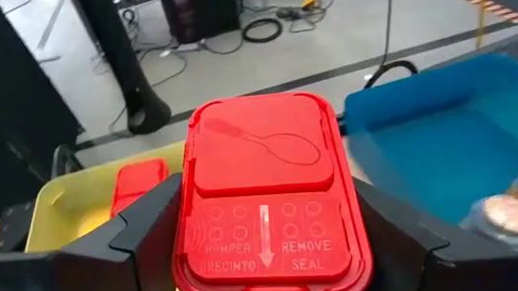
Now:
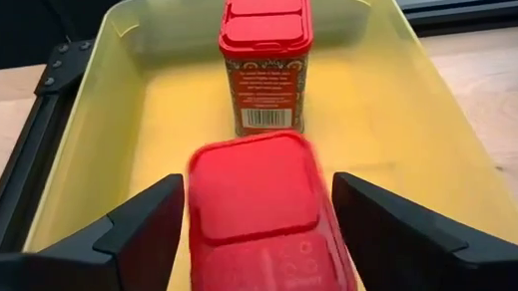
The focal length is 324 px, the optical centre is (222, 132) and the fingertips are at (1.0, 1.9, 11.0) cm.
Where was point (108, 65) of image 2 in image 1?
[44, 226]
